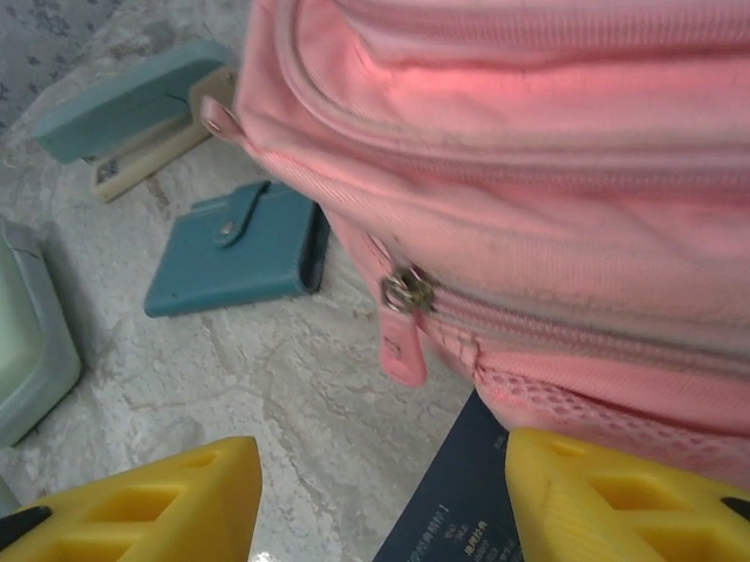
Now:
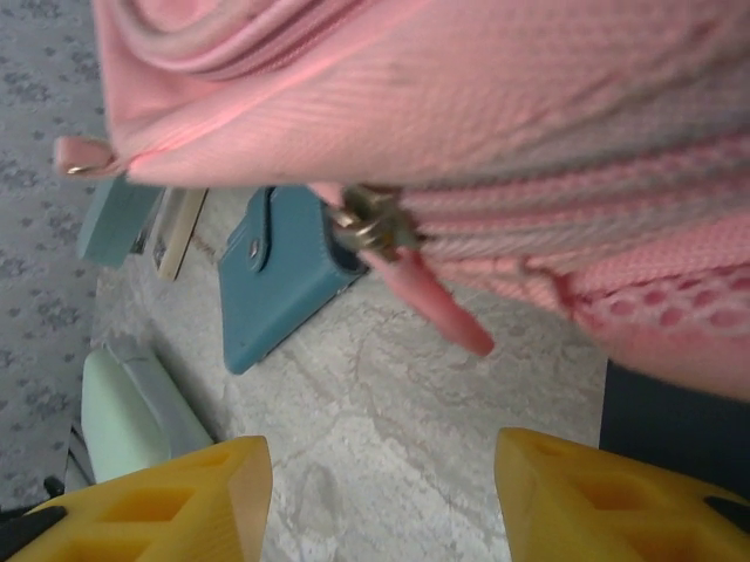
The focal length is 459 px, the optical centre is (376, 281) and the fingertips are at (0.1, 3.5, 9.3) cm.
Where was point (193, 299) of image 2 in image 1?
[122, 230]
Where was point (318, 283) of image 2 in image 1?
[275, 284]
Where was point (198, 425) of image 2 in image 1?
[70, 342]
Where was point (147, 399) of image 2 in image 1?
[33, 296]
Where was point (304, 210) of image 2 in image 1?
[289, 224]
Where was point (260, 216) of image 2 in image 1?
[245, 206]
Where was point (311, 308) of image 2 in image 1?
[252, 298]
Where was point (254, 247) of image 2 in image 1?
[227, 227]
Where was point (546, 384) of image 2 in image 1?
[408, 423]
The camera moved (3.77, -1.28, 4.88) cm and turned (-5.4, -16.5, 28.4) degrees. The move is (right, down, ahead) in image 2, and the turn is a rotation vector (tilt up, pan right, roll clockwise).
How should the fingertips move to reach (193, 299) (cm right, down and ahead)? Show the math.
Match in image 1: (122, 230)
Lens distortion: small
Without the rotation = (122, 230) rotated by (5.4, 16.5, -28.4) degrees = (265, 279)
Parallax in x = 265 − 193 = 72 px
Pixels from centre = 265 − 376 = -111 px
Depth = (focal length × move right − pixels from centre × move ahead) / parallax = (459 × 3.77 − (-111) × 4.88) / 72 = (1730.43 − (-541.68)) / 72 = 2272.11 / 72 = 31.6 cm
Right of the camera = (x − centre x) × depth / focal length = (193 − 376) × 31.6 / 459 = -12.6 cm
Down from the camera = (y − centre y) × depth / focal length = (299 − 281) × 31.6 / 459 = 1.2 cm
Offset = (right, down, depth) − fingertips = (-12.6, 1.2, 31.6) − (0.1, 3.5, 9.3) = (-12.7, -2.3, 22.3) cm
If I closed now, would that point be between the fingertips? no
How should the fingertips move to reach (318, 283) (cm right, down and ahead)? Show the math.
Match in image 1: (275, 284)
Lens distortion: small
Without the rotation = (275, 284) rotated by (5.4, 16.5, -28.4) degrees = (406, 257)
Parallax in x = 406 − 318 = 88 px
Pixels from centre = 406 − 376 = 30 px
Depth = (focal length × move right − pixels from centre × move ahead) / parallax = (459 × 3.77 − 30 × 4.88) / 88 = (1730.43 − 146.4) / 88 = 1584.03 / 88 = 18.0 cm
Right of the camera = (x − centre x) × depth / focal length = (318 − 376) × 18.0 / 459 = -2.3 cm
Down from the camera = (y − centre y) × depth / focal length = (283 − 281) × 18.0 / 459 = 0.1 cm
Offset = (right, down, depth) − fingertips = (-2.3, 0.1, 18.0) − (0.1, 3.5, 9.3) = (-2.4, -3.4, 8.7) cm
If I closed now, would that point be between the fingertips? no
